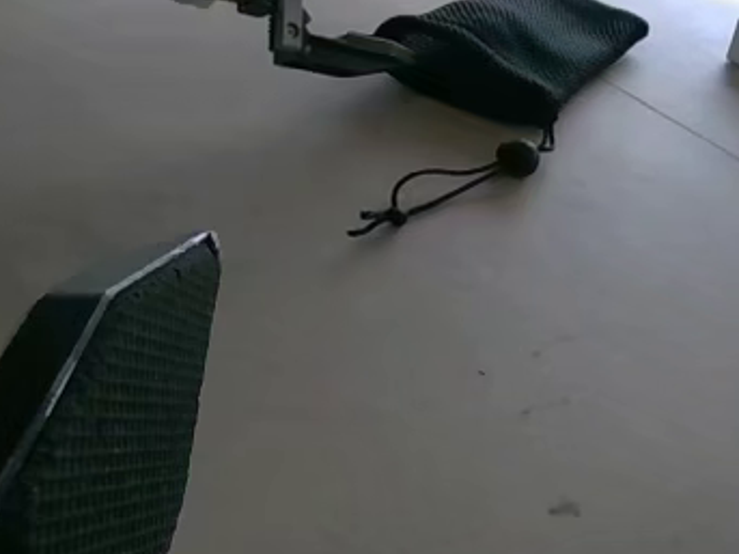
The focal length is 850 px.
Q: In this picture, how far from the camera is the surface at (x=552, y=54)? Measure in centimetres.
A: about 43.2cm
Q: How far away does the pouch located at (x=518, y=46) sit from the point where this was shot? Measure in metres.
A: about 0.425m
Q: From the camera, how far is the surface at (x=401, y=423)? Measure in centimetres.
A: about 25.1cm
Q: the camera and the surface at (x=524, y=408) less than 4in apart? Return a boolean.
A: false
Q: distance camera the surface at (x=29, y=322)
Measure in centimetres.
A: about 7.3cm
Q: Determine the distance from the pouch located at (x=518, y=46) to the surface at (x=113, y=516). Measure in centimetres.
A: about 38.9cm
